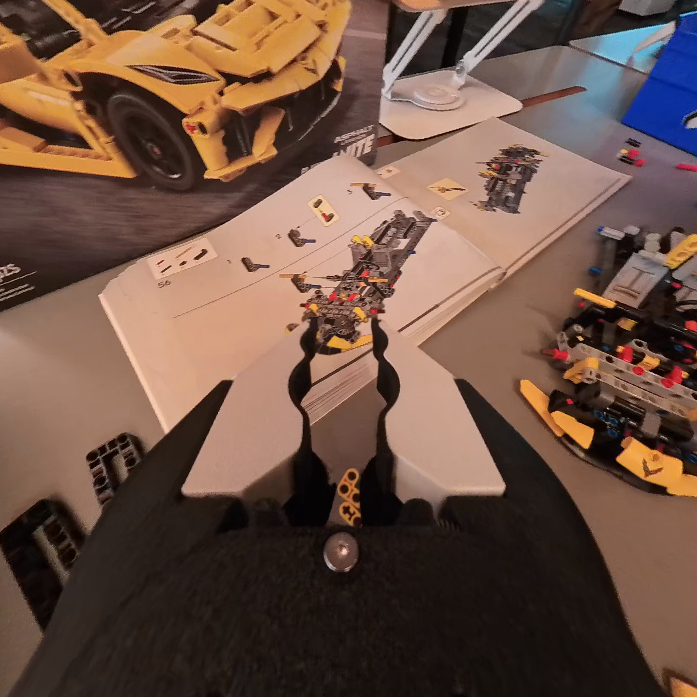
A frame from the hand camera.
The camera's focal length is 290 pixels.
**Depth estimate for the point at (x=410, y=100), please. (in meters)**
0.422

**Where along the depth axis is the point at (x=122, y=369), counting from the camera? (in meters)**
0.202

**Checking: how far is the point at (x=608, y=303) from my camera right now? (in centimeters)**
19.1

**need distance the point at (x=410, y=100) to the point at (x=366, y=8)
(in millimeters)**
223

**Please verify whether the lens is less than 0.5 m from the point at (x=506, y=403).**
yes

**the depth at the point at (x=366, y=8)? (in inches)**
9.1

